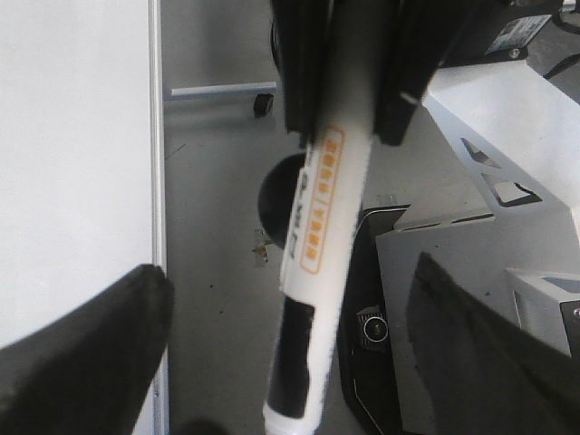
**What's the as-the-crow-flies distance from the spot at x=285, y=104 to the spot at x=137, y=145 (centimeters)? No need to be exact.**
40

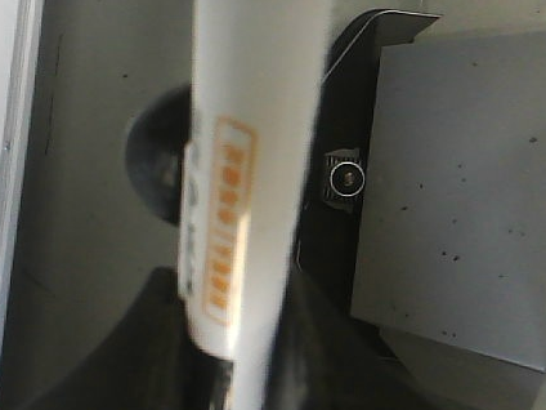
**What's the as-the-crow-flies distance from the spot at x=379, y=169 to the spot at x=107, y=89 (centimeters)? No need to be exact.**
47

